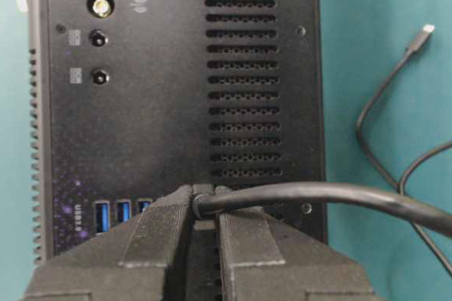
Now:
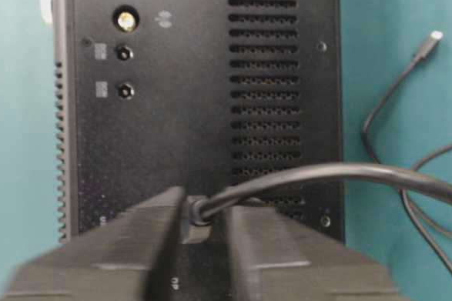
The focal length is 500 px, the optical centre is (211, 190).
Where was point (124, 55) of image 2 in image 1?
[99, 41]
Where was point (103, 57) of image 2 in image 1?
[77, 43]
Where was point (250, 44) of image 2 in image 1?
[228, 29]
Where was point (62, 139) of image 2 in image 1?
[36, 127]
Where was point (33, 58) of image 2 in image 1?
[22, 55]
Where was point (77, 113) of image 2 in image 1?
[51, 100]
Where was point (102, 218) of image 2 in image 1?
[77, 206]
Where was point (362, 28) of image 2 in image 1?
[354, 23]
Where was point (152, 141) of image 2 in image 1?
[128, 128]
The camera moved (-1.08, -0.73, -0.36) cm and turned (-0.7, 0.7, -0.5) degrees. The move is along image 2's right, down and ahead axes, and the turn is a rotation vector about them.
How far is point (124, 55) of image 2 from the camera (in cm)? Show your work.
Same point in image 1: (99, 41)
Lens distortion: small
Corrected for the turn = (99, 41) rotated by (0.7, -0.7, 0.5) degrees = (93, 33)
Shift in x = 93 - 124 = -31 px
Pixels from centre = 93 - 211 = -118 px
Depth = (focal length × move right - pixels from centre × move ahead) / shift = (500 × (-1.08) - (-118) × (-0.36)) / (-31) = (-540 - 42.48) / (-31) = -582.48 / (-31) = 18.8 cm
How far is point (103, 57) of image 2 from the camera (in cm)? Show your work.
Same point in image 1: (77, 43)
Lens distortion: small
Corrected for the turn = (77, 43) rotated by (0.7, -0.7, 0.5) degrees = (71, 35)
Shift in x = 71 - 103 = -32 px
Pixels from centre = 71 - 211 = -140 px
Depth = (focal length × move right - pixels from centre × move ahead) / shift = (500 × (-1.08) - (-140) × (-0.36)) / (-32) = (-540 - 50.4) / (-32) = -590.4 / (-32) = 18.4 cm
